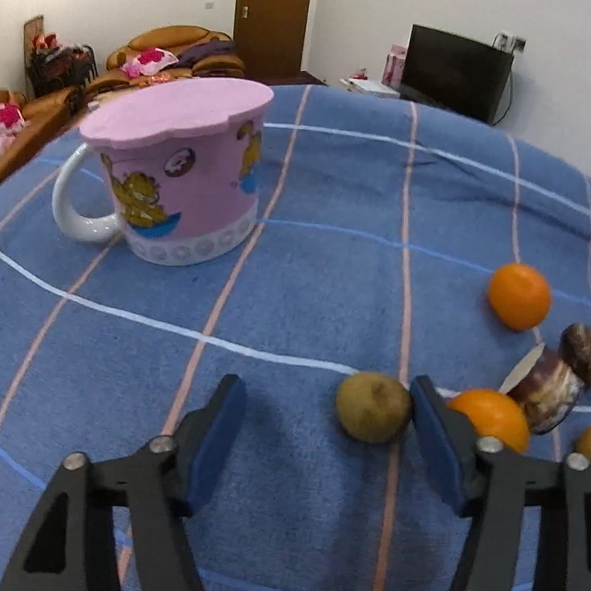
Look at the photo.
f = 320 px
grip width for the brown fruit - 28 mm.
more remote of the blue checked cloth and the pink lidded mug - The blue checked cloth.
depth to the brown fruit - 104 mm.
